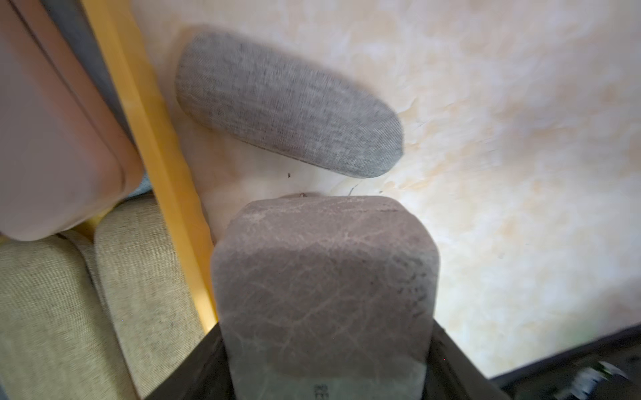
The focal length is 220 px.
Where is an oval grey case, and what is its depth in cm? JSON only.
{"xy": [252, 92], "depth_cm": 14.1}
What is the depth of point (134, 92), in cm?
10.6
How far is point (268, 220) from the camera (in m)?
0.066
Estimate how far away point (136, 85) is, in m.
0.109
